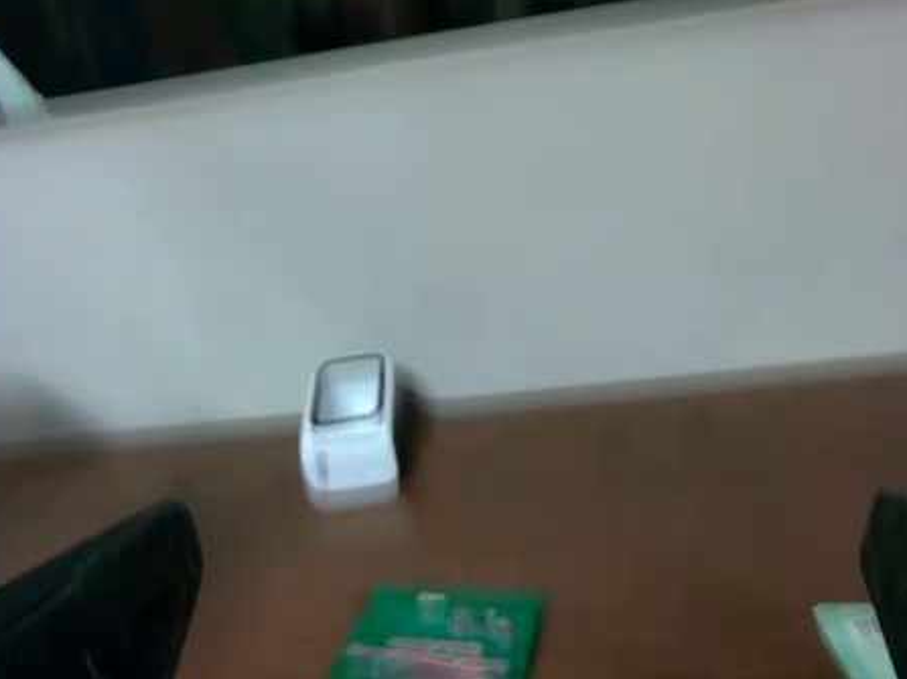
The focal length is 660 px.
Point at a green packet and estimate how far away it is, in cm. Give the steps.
Position in the image: (433, 633)
Edges: (352, 633), (536, 633)
Apparent size = 536 - 352 = 184 px
Physical size ≈ 13.4 cm
Distance from the camera = focal length * physical size / apparent size = 660 * 13.4 / 184 = 48.1 cm
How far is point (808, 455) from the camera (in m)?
0.586
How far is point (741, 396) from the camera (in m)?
0.678
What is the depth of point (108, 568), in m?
0.075
